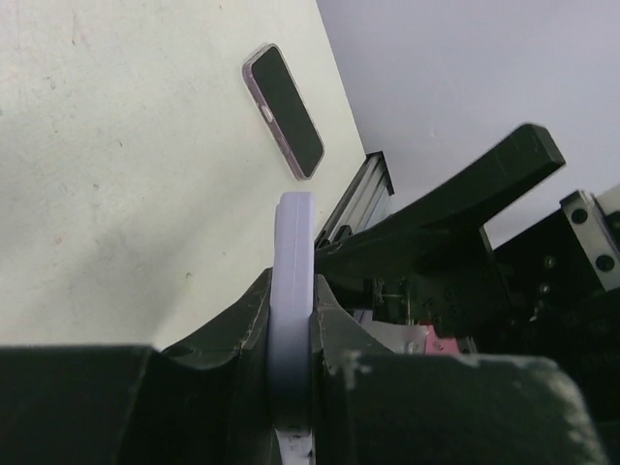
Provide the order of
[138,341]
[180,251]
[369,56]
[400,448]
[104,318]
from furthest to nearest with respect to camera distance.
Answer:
[369,56] > [180,251] > [138,341] > [104,318] > [400,448]

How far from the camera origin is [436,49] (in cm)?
56.4

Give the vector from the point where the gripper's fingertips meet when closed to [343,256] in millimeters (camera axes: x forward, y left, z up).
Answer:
(32, -22, 8)

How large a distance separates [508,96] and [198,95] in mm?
481

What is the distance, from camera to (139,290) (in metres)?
0.278

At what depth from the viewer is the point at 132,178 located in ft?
0.910

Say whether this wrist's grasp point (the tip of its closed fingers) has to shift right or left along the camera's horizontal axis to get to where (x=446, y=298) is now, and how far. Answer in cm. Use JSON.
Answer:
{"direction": "right", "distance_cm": 7.6}

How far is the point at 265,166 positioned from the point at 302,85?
144mm

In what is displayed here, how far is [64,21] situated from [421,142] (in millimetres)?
557

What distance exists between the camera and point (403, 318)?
418 mm

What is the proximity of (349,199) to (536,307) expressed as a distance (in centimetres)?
43.5

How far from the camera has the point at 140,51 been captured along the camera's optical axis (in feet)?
0.945

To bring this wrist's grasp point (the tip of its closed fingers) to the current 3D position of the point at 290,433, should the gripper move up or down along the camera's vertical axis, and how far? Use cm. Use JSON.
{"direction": "down", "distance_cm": 3.1}

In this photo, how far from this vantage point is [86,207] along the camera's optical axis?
9.76 inches

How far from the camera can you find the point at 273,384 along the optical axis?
92mm

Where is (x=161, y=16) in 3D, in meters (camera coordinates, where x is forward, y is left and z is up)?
(0.305, 0.119, 0.178)

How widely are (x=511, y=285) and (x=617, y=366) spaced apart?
0.172 ft

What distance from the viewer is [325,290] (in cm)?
12.1

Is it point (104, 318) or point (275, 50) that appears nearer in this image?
point (104, 318)

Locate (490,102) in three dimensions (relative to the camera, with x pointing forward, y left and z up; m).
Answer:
(0.591, -0.286, 0.211)

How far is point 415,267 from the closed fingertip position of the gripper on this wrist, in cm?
8.2

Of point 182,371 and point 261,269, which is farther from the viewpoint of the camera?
point 261,269

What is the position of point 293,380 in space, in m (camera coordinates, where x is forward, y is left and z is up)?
(0.092, 0.004, -0.035)

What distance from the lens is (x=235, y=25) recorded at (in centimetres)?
38.2

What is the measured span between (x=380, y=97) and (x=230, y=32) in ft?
1.085

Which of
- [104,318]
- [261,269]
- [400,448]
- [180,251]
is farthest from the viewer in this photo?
[261,269]

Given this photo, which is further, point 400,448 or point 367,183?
point 367,183
